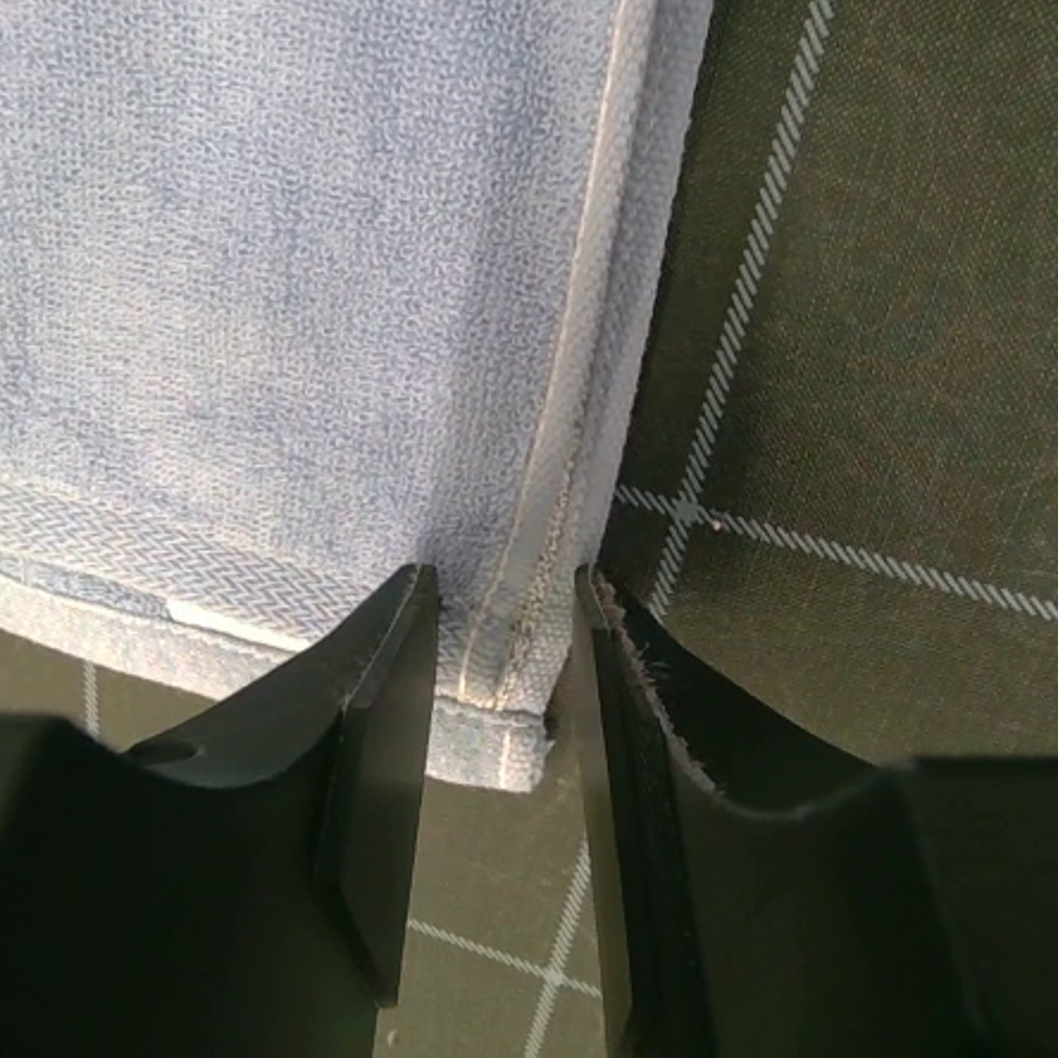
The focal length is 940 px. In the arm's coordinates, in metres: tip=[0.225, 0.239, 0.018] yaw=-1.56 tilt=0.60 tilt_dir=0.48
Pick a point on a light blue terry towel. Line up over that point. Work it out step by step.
Light blue terry towel: at (206, 253)
Going straight down, the gripper lands at: (508, 587)
Gap right in the picture ~ -0.047 m
Gap up in the picture ~ 0.052 m
Picture right, in the arm's axes = (cos(yaw), sin(yaw)) = (cos(-1.56), sin(-1.56)) = (0.011, -1.000)
Picture up, in the arm's axes = (-sin(yaw), cos(yaw)) = (1.000, 0.011)
Move = gap right * picture right + gap up * picture up = -0.047 * (0.011, -1.000) + 0.052 * (1.000, 0.011) = (0.051, 0.048) m
New position = tip + move = (0.225, 0.239) + (0.051, 0.048) = (0.276, 0.287) m
Length of the move = sqrt(0.051**2 + 0.048**2) = 0.070 m
Lined up already (within 0.02 m)? 0.070 >= 0.02, so no
